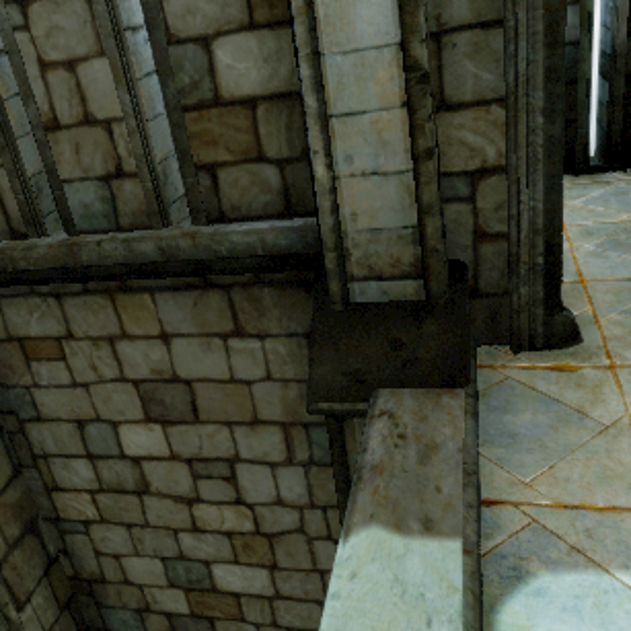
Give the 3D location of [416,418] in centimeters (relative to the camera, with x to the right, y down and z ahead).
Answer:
(49, 50, 329)

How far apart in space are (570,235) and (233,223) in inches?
107

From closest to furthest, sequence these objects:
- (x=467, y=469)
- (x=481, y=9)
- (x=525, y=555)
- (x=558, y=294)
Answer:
(x=525, y=555) → (x=467, y=469) → (x=481, y=9) → (x=558, y=294)

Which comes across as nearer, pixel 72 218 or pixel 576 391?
pixel 576 391

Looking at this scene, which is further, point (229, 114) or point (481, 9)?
point (229, 114)

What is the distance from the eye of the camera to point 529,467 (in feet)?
9.88

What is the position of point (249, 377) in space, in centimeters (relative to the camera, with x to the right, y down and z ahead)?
(-47, 43, 464)

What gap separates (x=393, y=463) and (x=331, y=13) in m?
2.12

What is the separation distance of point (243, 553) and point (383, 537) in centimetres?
322

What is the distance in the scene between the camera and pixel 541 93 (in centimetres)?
320

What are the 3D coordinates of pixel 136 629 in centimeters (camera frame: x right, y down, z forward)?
(-175, 304, 638)

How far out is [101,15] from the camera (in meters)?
3.68

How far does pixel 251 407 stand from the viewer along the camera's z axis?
477 centimetres

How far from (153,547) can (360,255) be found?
3.57 m

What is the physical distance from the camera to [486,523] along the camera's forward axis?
276 cm

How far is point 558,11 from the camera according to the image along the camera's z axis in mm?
3101

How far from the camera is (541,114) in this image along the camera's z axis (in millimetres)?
3243

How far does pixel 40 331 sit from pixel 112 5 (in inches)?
94.7

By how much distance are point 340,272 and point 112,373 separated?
217 cm

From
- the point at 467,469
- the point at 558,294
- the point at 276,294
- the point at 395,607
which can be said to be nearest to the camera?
the point at 395,607

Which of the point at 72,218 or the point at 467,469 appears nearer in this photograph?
the point at 467,469

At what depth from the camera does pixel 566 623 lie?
232 centimetres

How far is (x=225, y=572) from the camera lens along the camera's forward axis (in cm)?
569
